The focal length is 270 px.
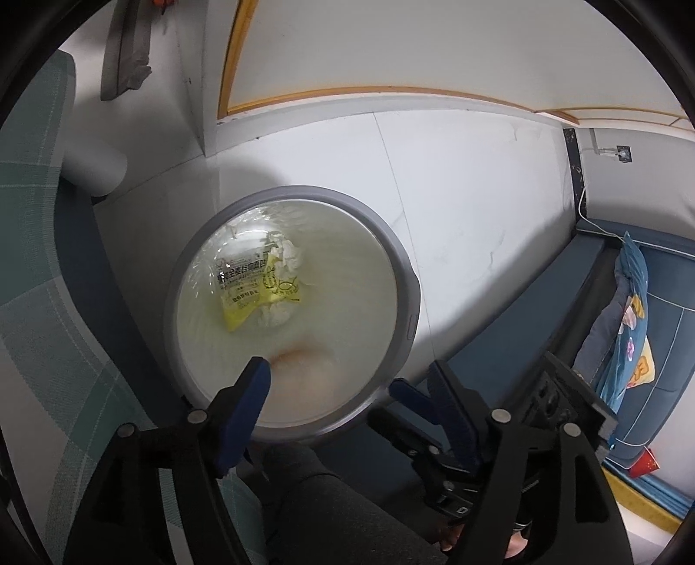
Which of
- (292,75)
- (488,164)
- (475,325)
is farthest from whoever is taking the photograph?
(475,325)

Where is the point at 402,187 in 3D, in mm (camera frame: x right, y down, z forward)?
(94, -186, 423)

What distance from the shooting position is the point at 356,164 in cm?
37.1

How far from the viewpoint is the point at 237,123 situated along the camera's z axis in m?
0.232

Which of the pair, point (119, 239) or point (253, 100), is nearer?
point (253, 100)

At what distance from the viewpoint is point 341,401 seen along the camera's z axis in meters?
0.222

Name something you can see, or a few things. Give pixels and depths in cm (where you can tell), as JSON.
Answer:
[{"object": "green checked seat", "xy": [35, 260]}, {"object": "blue sofa", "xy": [670, 279]}, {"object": "yellow wrapper", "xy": [256, 294], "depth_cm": 31.9}, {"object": "brown snack packet", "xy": [304, 364], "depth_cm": 26.6}]

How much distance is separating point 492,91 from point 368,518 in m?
0.619

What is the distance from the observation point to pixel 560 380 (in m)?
0.132

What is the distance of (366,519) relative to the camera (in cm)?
17.5

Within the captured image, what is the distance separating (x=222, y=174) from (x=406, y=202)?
0.980 ft

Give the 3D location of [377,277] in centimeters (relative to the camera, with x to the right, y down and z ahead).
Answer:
(2.7, -1.7, 23.3)

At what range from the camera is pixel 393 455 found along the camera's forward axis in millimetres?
409

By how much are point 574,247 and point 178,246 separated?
1.321 metres

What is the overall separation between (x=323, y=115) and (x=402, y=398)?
35.2cm

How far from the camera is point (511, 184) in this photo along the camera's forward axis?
603 millimetres

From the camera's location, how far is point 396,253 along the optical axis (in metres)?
0.203

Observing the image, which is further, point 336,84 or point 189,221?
point 189,221
